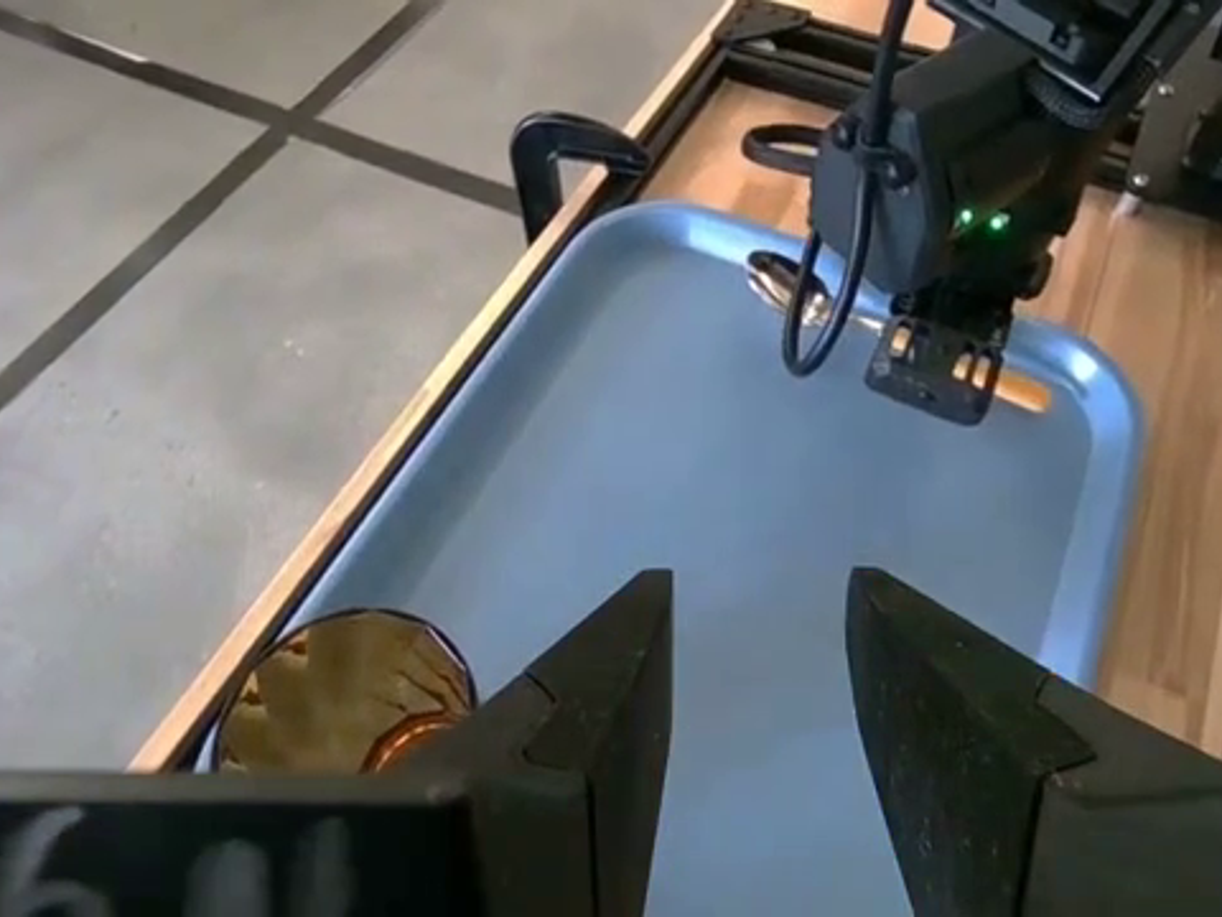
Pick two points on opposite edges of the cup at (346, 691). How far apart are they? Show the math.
Physical size ≈ 7.9 cm
Edges: (240, 691), (474, 691)
Apparent size = 474 - 240 = 234 px
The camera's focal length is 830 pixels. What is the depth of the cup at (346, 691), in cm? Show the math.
Distance from the camera = focal length · physical size / apparent size = 830 · 7.9 / 234 = 28.0 cm
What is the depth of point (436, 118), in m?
1.93
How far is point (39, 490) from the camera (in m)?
1.43
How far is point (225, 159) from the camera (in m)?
1.86
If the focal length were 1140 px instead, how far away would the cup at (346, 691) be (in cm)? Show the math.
Distance from the camera = focal length · physical size / apparent size = 1140 · 7.9 / 234 = 38.5 cm
